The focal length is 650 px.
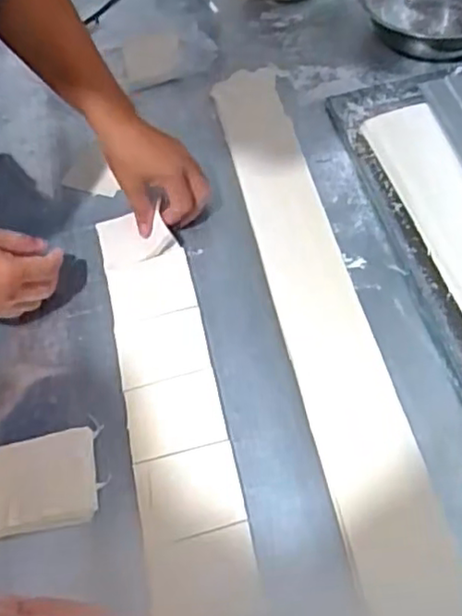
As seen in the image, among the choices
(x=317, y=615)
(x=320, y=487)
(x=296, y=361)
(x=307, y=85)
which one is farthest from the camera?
(x=307, y=85)

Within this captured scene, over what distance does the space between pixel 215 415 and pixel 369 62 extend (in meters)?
0.580

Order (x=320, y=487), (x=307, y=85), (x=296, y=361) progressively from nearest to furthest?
(x=320, y=487), (x=296, y=361), (x=307, y=85)

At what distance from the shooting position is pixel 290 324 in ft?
2.168

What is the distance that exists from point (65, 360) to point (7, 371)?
0.100 meters

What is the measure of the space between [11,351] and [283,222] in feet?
1.081

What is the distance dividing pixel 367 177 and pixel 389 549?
0.428 m

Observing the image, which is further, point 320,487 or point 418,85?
point 418,85

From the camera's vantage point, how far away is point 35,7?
2.174ft

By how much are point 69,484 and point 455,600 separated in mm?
332

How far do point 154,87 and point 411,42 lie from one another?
1.184 ft

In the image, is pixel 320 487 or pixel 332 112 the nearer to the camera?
pixel 320 487

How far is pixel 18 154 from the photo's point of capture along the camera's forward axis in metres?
0.908

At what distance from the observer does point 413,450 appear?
54.8 cm

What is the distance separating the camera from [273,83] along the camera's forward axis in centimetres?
89.7

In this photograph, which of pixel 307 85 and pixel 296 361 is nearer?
pixel 296 361

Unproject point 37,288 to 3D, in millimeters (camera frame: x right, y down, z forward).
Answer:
(-192, -19, 667)

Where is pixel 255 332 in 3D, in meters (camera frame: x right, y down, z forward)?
(0.026, 0.025, 0.667)

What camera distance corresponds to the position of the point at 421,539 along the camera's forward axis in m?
0.514

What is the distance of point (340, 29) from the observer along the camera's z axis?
0.960 metres

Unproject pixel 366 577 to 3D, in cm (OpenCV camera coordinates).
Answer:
(10.9, 21.7, 51.4)

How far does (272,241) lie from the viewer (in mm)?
724

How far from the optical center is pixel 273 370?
0.638 m
